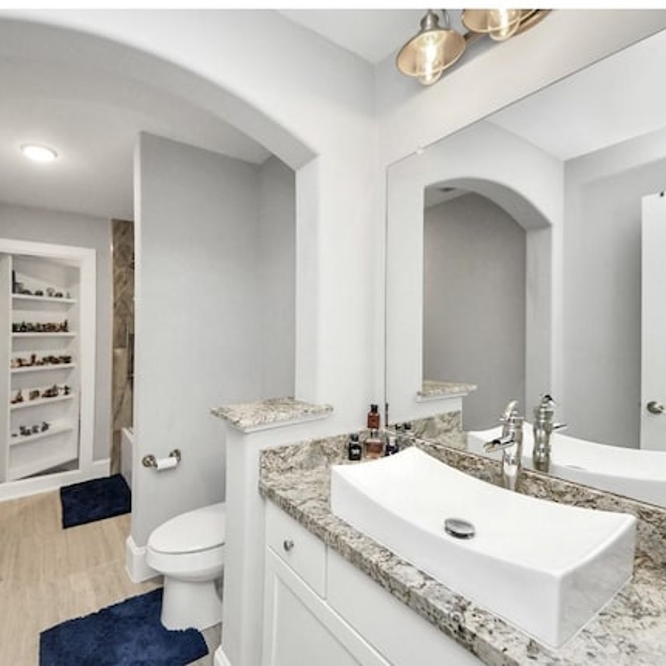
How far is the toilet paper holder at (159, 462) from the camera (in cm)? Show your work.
Edge pixels: (142, 464), (181, 456)
Physical span ≈ 22.0 cm
Apparent span = sqrt((181 - 142)^2 + (464 - 456)^2) = 40 px
Focal length ≈ 370 px
Distance = focal length * physical span / apparent span = 370 * 22.0 / 40 = 203.5 cm
